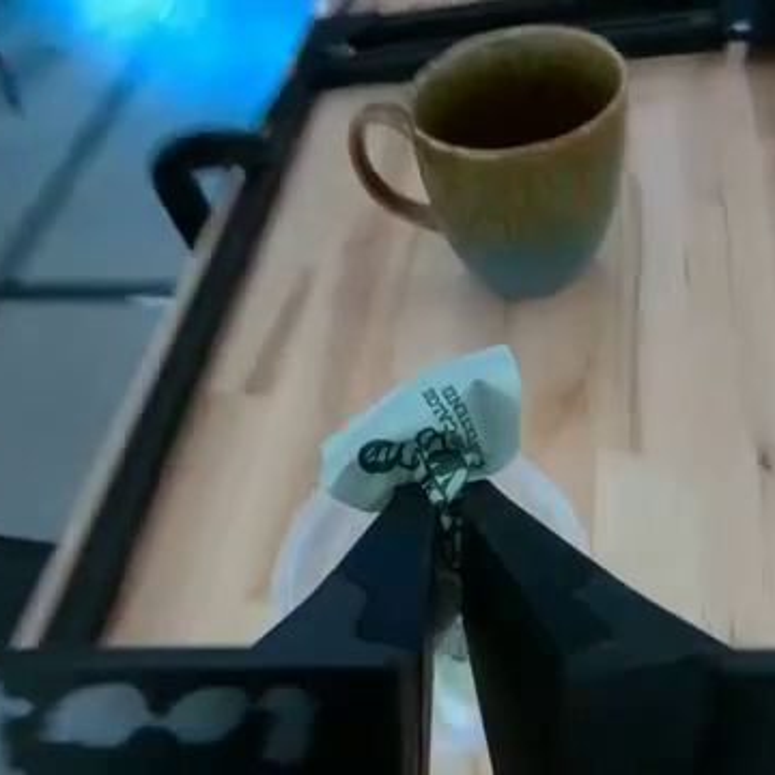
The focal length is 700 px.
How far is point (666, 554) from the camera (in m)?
0.31
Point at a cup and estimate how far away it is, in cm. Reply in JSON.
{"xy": [509, 119], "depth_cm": 39.0}
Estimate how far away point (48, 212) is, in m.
2.24
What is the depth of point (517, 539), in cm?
8.3
